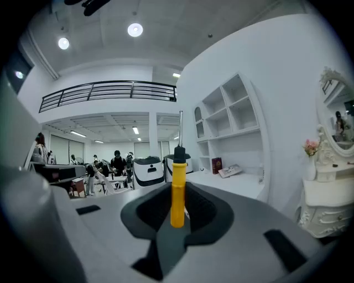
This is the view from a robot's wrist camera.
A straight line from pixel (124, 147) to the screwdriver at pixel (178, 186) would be 6.66 meters long.
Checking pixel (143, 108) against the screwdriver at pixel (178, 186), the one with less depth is the screwdriver at pixel (178, 186).
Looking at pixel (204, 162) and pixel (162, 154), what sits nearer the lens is pixel (204, 162).
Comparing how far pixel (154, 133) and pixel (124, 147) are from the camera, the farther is pixel (124, 147).
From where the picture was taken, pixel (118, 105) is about 2.15 meters away.
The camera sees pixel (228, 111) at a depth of 0.87 meters.
